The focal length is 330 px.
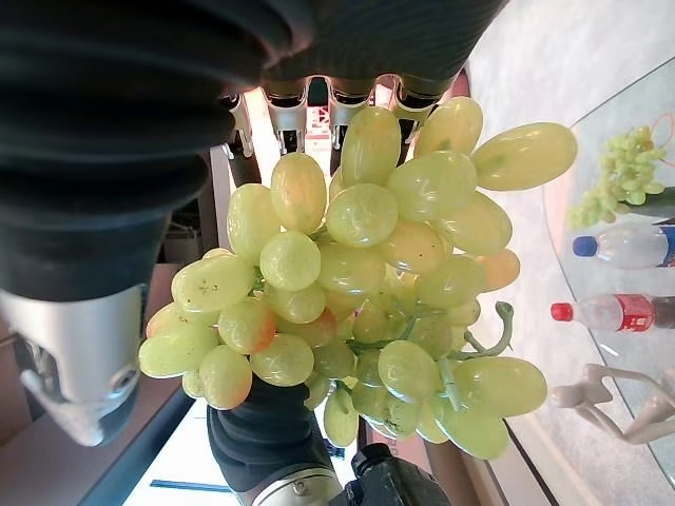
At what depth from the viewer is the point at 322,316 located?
4.80 inches

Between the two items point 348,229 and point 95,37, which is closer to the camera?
point 95,37

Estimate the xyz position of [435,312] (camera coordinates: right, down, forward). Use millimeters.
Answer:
(43, 16, 127)

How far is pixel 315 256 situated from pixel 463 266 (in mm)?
57

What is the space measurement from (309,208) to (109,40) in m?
0.068

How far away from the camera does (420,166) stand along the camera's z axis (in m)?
0.100

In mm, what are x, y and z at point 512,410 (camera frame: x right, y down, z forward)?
(68, 51, 119)

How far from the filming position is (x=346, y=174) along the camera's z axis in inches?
4.42

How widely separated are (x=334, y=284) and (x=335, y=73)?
0.063m

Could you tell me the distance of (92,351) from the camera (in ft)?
0.205

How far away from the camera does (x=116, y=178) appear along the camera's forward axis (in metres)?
0.047

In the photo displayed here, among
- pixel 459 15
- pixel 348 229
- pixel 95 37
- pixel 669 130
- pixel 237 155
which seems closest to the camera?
pixel 95 37

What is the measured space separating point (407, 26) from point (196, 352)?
4.27 inches

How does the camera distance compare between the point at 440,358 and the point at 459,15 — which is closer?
the point at 459,15

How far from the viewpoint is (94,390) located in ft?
0.217

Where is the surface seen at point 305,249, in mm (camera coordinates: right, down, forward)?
(-5, -6, 99)

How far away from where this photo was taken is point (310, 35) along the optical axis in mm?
72

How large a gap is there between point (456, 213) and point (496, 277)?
1.59 inches

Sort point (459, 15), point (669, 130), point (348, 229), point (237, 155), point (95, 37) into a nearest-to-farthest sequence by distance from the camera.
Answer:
point (95, 37), point (459, 15), point (348, 229), point (237, 155), point (669, 130)

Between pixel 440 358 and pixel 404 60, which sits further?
pixel 440 358

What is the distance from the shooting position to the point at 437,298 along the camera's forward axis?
0.406ft

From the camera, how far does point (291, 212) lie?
0.105m

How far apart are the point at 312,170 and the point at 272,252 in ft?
0.098
